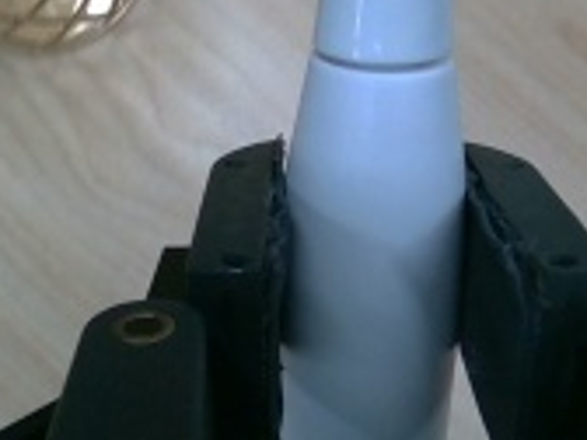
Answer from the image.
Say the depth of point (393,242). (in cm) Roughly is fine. about 9 cm
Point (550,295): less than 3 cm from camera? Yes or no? no
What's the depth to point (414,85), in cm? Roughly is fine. about 8 cm
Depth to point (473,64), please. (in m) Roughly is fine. about 0.23 m
